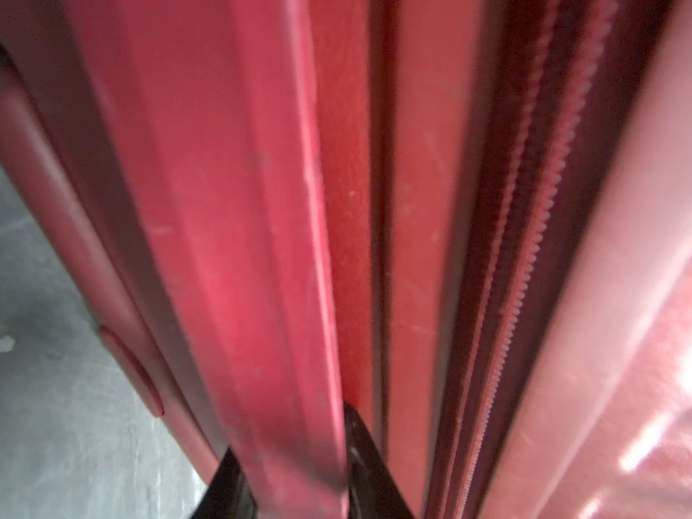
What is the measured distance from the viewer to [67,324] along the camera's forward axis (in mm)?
87

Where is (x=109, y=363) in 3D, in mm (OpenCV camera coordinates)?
(-94, 39, 102)

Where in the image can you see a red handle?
(265, 315)

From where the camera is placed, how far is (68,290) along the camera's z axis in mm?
87

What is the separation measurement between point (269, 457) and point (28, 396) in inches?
3.34

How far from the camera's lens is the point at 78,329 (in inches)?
3.55

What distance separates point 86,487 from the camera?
9.3 cm

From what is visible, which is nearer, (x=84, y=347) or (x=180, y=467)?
(x=84, y=347)

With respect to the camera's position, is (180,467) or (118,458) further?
(180,467)

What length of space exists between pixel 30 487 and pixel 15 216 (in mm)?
79

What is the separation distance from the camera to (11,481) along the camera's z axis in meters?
0.07

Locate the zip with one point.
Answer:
[527,260]

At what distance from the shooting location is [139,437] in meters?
0.12

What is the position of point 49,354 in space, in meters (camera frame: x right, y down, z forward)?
(-0.097, 0.029, 0.081)

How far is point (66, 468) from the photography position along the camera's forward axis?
86mm

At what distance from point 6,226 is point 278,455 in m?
0.10

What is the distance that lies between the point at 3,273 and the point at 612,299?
5.86 inches

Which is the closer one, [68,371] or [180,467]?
[68,371]

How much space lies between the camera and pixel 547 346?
2.66 inches
